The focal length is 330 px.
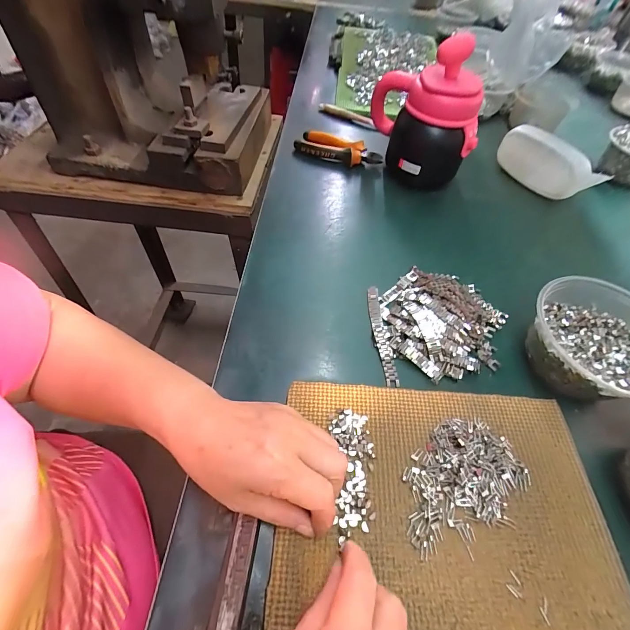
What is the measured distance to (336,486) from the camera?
0.233 metres

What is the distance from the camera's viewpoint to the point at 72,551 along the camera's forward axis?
0.863ft

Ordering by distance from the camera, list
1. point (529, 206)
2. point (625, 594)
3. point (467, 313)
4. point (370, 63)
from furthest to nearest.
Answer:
point (370, 63) → point (529, 206) → point (467, 313) → point (625, 594)

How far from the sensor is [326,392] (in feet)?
1.027

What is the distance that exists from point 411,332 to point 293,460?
0.195 meters

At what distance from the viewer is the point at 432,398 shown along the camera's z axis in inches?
12.59

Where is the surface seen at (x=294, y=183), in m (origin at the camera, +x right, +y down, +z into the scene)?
(-0.033, -0.210, 0.523)

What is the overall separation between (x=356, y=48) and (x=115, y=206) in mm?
736

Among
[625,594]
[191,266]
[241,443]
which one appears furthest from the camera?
[191,266]

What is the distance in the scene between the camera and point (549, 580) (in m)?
0.244

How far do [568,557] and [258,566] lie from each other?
0.237 m

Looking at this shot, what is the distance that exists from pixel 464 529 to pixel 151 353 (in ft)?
0.992

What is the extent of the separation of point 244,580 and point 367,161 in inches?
22.44

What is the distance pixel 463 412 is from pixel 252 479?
0.682 ft

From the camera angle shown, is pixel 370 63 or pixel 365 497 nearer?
pixel 365 497

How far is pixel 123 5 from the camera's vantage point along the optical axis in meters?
0.363

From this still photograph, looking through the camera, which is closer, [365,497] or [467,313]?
[365,497]

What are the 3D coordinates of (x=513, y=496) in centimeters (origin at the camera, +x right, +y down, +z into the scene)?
(16.4, 15.0, 27.2)

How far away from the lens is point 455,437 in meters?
0.293

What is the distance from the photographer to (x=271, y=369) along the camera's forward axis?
1.098ft

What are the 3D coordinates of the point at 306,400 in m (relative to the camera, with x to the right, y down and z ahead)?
(-0.008, 0.080, 0.307)

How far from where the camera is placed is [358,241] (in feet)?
1.491

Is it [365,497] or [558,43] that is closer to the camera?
[365,497]
